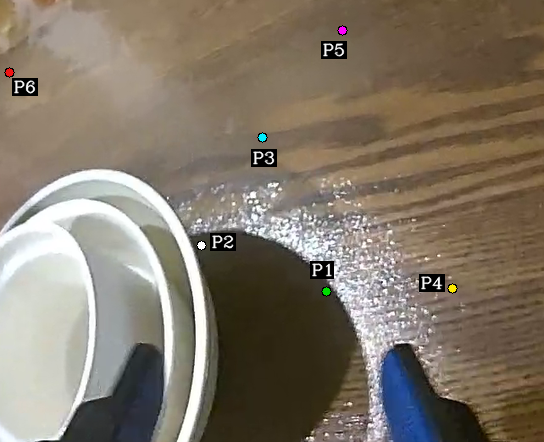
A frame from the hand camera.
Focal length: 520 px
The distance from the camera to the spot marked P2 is 23.2 cm.
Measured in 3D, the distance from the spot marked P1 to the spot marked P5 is 12.6 cm.
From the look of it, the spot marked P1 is 19.6 cm from the camera.
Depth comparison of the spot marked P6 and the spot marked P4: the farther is the spot marked P6.
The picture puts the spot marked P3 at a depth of 23.7 cm.
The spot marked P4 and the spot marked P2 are 11.2 cm apart.
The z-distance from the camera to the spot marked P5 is 23.7 cm.
